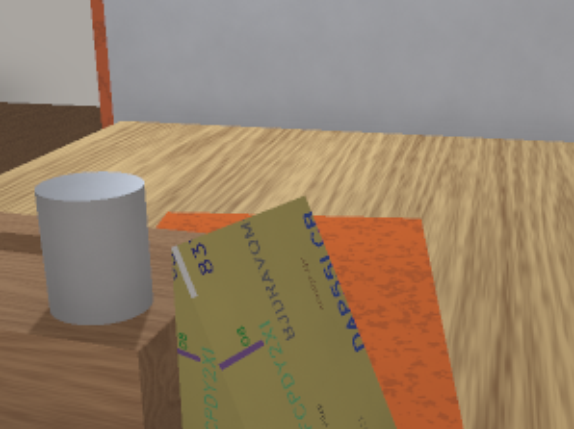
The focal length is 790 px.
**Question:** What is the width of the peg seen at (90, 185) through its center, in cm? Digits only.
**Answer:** 4.7

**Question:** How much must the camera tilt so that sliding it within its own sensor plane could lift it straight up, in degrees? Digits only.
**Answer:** 18

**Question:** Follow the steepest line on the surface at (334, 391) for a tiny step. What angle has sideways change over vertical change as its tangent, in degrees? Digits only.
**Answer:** 27

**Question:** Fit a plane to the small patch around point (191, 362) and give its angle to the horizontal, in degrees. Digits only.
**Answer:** 90

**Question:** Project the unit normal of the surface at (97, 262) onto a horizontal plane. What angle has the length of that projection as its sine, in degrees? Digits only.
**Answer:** 90

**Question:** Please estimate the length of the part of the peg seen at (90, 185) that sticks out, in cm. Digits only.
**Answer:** 5.6

